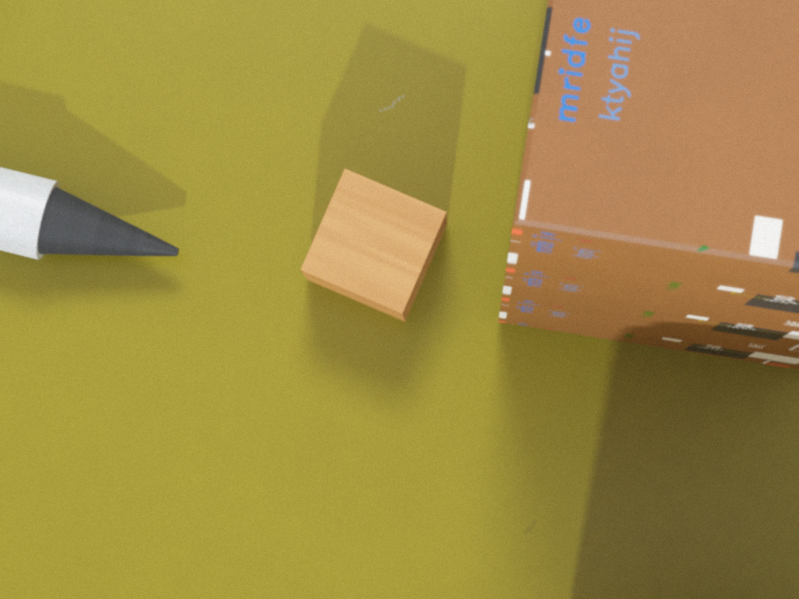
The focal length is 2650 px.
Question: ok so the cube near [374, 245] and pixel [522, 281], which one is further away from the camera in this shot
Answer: cube near [374, 245]

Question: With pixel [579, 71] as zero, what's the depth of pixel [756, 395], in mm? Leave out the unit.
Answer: 194

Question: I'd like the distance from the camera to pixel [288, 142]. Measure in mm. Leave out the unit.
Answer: 586

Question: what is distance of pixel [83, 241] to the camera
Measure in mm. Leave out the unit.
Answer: 572

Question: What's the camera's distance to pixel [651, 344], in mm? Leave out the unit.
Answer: 574

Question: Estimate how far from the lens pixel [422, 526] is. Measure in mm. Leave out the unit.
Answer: 578

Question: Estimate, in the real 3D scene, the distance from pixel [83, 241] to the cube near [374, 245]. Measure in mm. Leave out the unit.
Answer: 64

